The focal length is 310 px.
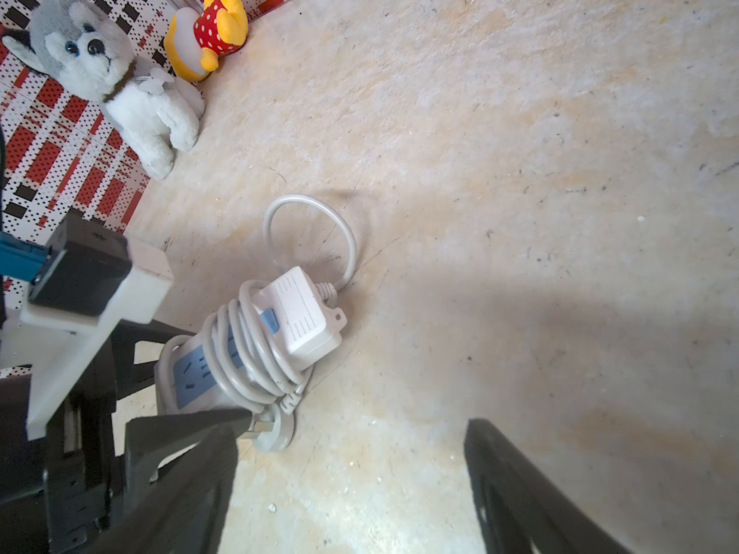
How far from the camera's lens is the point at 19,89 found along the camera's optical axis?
1.493 ft

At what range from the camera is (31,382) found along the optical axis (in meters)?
0.149

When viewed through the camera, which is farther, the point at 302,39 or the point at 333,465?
the point at 302,39

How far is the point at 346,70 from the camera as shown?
36.3 centimetres

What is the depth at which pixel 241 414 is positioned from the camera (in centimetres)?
19.7

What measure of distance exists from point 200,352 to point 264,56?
49.8 centimetres

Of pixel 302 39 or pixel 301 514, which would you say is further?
pixel 302 39

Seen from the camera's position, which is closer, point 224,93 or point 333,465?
point 333,465

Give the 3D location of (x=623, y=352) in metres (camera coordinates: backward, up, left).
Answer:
(-0.161, -0.034, -0.123)

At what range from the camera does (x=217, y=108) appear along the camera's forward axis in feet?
1.717

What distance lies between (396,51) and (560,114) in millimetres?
193

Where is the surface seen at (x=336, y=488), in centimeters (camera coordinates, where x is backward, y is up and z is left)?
(-20.4, -12.9, 2.2)

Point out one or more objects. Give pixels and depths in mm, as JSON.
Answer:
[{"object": "plug", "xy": [273, 432], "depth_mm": 223}]

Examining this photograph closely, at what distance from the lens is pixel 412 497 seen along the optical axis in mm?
183

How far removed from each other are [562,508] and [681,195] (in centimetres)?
18.0

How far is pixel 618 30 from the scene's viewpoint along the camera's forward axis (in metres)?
0.220

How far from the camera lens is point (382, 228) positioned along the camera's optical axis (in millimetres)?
256

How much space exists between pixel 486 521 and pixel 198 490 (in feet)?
0.253
